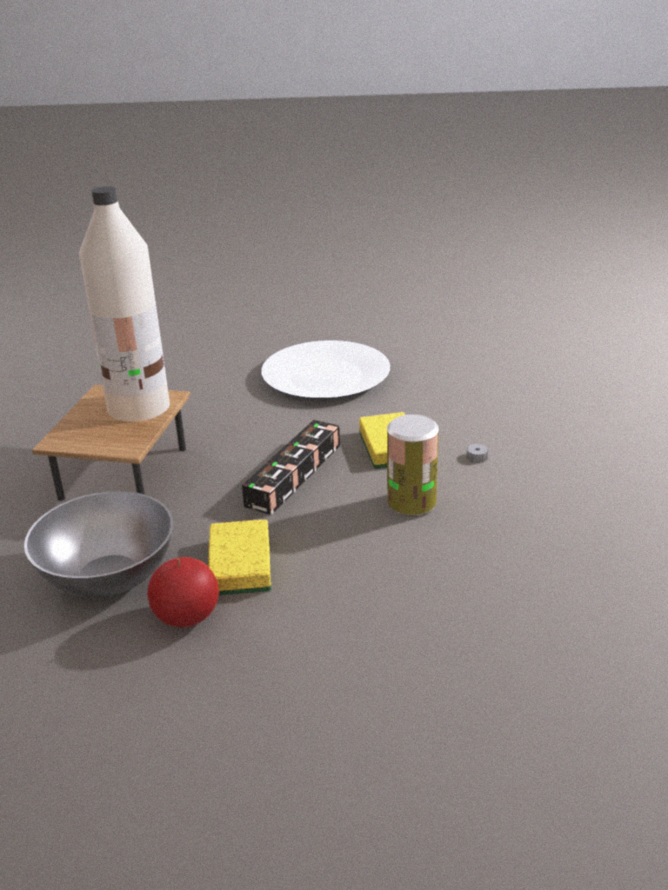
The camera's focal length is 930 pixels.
The plate at (x=325, y=368): how much farther than the gear at (x=477, y=453)?
A: 0.28 m
B: 0.10 m
C: 0.14 m
D: 0.20 m
=> A
what is distance of the sponge at (x=240, y=556) to the camera
A: 1.12 m
B: 0.70 m
=> A
What's the range from the camera to the spot at pixel (x=322, y=392)?
A: 2.50 m
B: 1.54 m
=> B
What's the distance from my viewpoint to the can at (x=412, y=464)?
A: 2.68 m
B: 1.19 m
C: 1.78 m
=> B
